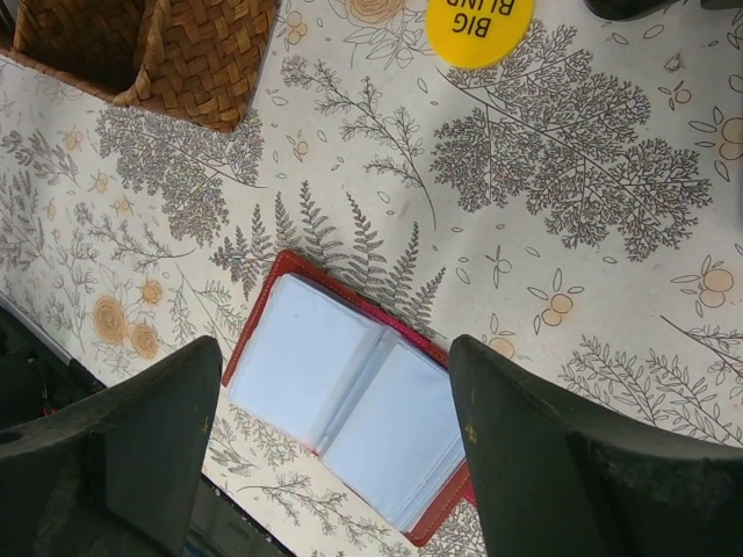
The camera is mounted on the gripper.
How far is the red wallet laterally from where the fingertips are? Tell me briefly.
2.8 centimeters to the left or so.
Sideways, where's the wicker basket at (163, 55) compared to the fingertips? Tell me briefly.
8.2 centimeters to the left, roughly.
Question for the scene: gripper goes 7 centimeters ahead in its facing direction — is the red wallet still beyond it? Answer yes or no.
Yes
The wicker basket: still ahead of the fingertips after they advance 34 centimeters in the direction they face? Answer yes or no.
No
